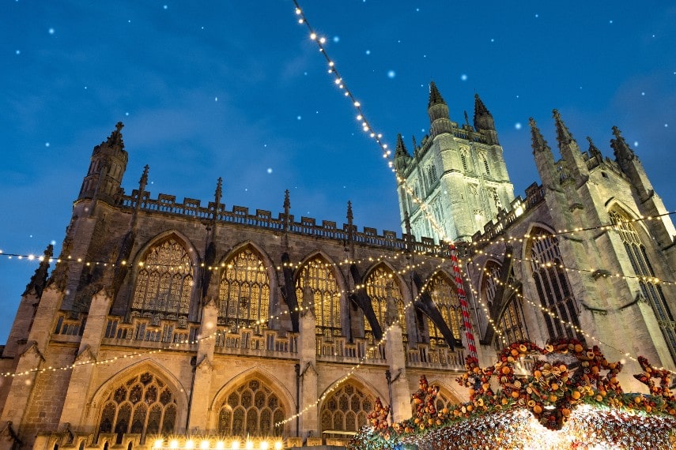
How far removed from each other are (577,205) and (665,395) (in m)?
10.7

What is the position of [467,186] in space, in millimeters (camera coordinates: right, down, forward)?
(9124, -2698, 32906)

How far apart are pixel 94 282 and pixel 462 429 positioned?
1387 centimetres

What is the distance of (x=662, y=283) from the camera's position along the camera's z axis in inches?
703

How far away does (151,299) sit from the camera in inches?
706

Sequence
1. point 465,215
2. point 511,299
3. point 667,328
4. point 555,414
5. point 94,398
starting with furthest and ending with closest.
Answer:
point 465,215 > point 511,299 > point 667,328 > point 94,398 > point 555,414

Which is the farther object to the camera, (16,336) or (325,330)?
(325,330)

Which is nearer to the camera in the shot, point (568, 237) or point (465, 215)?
point (568, 237)

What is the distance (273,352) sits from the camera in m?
15.1

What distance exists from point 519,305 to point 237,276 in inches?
481

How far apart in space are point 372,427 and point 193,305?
29.8 feet

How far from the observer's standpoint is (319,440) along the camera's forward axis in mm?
13617

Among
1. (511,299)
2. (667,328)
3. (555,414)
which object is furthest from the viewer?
(511,299)

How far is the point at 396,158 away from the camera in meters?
42.6

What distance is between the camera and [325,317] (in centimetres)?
1991

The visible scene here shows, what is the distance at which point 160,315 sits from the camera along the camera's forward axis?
57.2ft

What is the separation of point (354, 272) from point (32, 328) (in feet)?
39.9

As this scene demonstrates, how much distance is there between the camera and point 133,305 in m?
17.5

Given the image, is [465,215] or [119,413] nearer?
[119,413]

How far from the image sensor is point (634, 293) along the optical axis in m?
16.0

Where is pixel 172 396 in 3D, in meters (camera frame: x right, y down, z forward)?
(-4.99, 5.20, 14.13)

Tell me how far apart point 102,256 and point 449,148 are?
2433cm

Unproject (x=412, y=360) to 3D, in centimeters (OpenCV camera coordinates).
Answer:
(267, 488, 1683)
